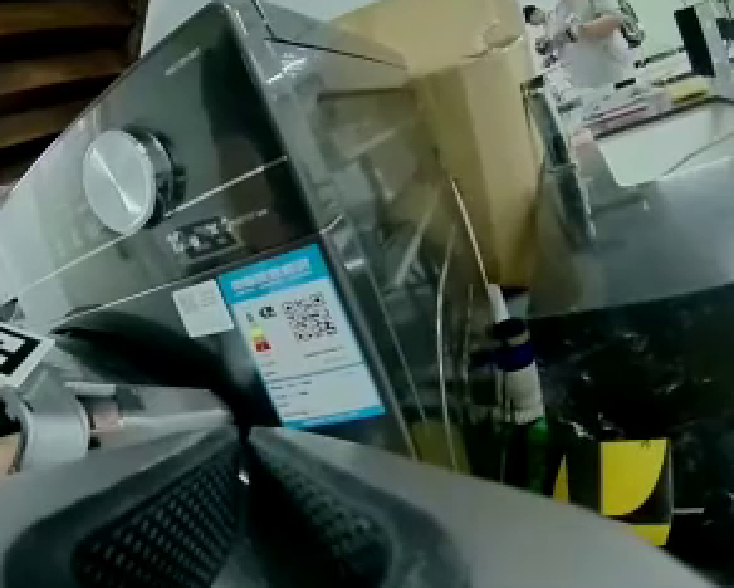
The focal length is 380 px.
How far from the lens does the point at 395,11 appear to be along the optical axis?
660mm

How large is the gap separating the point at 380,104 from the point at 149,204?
10.16 inches

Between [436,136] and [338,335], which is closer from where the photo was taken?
[338,335]

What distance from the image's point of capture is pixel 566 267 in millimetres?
392

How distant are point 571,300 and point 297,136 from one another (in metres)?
0.269

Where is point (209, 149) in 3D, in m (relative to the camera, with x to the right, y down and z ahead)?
(-0.079, -0.075, 0.176)

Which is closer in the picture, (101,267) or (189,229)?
(189,229)

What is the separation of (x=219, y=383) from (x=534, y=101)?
0.698m

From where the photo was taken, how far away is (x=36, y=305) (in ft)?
0.977

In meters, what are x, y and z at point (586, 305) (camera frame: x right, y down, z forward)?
(0.179, 0.012, 0.309)

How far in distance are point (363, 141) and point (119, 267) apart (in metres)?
0.201

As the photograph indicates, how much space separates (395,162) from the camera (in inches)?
13.34

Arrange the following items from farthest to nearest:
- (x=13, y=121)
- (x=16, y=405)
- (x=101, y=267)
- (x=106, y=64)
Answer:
(x=106, y=64) > (x=13, y=121) > (x=101, y=267) > (x=16, y=405)

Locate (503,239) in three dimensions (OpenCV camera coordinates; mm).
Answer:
(264, -98, 741)

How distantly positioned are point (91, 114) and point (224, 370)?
0.628ft

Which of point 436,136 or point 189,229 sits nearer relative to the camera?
point 189,229

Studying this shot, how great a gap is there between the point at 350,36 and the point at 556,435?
0.438 metres

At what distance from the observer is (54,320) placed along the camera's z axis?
0.962ft

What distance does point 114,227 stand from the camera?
193 mm

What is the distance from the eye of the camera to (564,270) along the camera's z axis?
389mm

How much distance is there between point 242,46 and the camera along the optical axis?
0.153 meters

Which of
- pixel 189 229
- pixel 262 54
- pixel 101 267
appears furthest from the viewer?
pixel 101 267

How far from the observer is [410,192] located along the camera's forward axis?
36.2 centimetres
